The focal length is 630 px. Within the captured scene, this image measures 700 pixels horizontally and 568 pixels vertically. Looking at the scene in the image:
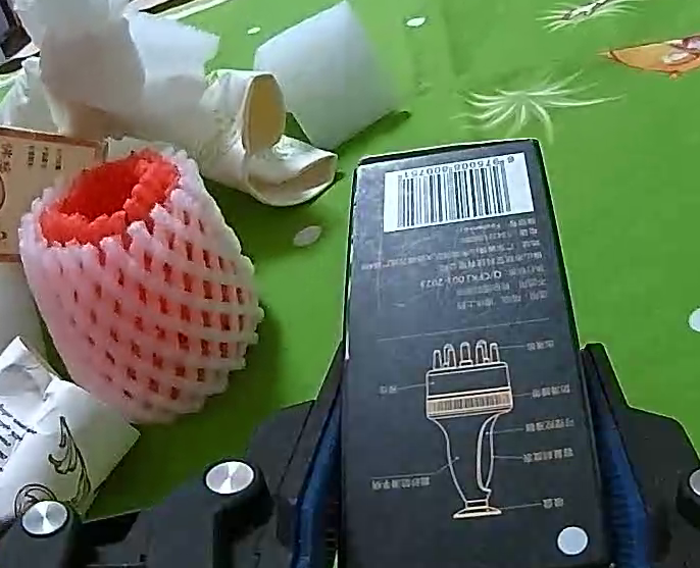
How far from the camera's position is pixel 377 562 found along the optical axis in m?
0.084

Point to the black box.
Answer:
(466, 351)

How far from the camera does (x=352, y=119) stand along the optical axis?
0.986 feet

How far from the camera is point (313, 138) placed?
0.299m

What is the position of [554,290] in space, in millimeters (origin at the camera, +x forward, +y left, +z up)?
(99, -33, -1)

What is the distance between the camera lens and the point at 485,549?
0.265 feet

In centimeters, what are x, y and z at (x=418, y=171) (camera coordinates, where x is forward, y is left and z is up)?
(12.0, -1.3, 2.2)

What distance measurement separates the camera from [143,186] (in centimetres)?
18.6

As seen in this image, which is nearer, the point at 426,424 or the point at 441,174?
the point at 426,424

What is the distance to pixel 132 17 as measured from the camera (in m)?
0.236

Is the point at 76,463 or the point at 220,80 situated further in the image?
the point at 220,80

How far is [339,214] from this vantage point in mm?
266

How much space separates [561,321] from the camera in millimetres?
96

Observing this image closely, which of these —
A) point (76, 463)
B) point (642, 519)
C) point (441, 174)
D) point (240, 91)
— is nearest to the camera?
point (642, 519)

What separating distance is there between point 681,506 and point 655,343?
0.362 ft

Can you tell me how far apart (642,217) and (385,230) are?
0.135 metres

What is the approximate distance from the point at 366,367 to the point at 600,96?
9.06 inches

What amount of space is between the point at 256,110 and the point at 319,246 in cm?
6.2
